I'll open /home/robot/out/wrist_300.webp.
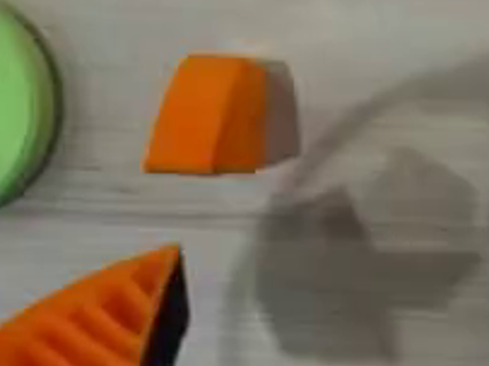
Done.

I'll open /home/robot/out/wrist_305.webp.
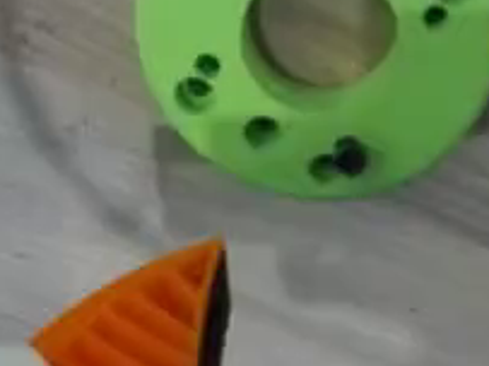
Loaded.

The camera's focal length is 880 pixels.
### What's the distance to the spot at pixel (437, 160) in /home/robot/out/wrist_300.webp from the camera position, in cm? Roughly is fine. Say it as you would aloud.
thirty-three centimetres

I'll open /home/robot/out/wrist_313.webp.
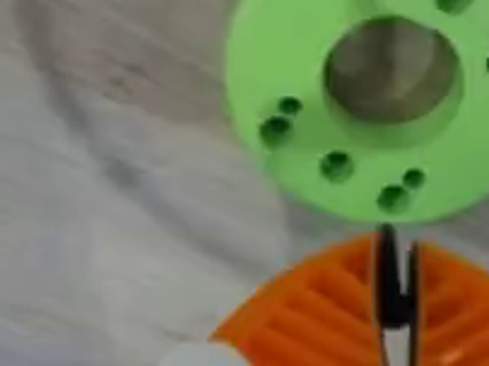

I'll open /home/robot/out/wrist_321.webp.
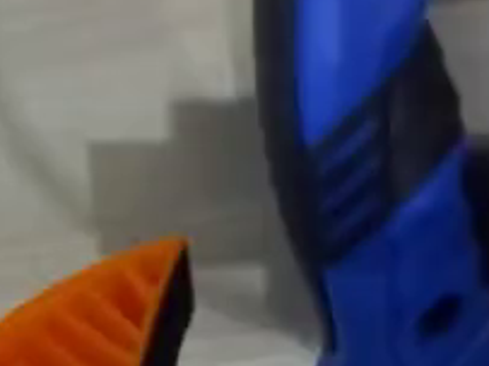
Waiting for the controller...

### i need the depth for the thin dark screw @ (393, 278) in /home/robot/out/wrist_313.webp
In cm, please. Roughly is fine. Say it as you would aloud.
eighteen centimetres

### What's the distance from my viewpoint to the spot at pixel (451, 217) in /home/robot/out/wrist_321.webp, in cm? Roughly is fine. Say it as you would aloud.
twenty centimetres

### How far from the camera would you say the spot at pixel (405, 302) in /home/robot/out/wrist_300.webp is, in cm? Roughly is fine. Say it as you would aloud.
thirty-four centimetres

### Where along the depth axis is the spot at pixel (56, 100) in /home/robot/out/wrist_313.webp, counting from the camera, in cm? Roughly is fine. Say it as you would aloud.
twenty-seven centimetres

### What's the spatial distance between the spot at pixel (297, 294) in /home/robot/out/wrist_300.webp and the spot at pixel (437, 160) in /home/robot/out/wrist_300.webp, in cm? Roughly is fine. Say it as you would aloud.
eight centimetres

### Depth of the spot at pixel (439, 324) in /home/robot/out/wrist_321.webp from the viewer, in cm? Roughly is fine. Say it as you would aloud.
twenty-one centimetres

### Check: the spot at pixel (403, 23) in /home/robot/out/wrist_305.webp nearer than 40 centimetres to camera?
yes

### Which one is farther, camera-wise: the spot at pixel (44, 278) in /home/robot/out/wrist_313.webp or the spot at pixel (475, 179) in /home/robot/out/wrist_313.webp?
the spot at pixel (44, 278) in /home/robot/out/wrist_313.webp

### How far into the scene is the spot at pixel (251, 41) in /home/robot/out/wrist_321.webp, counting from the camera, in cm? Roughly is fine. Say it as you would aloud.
twenty-three centimetres

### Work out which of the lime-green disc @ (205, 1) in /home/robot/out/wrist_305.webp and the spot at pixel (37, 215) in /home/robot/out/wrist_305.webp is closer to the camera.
the lime-green disc @ (205, 1) in /home/robot/out/wrist_305.webp

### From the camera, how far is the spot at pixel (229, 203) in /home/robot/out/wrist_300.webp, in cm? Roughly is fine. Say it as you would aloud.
thirty-five centimetres

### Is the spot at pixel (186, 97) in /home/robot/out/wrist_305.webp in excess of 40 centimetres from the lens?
no

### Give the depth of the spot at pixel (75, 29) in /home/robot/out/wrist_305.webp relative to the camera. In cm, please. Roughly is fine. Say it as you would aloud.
twenty-four centimetres

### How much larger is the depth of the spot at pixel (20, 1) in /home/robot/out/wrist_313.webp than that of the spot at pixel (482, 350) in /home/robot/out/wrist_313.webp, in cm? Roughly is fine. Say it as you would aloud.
nine centimetres

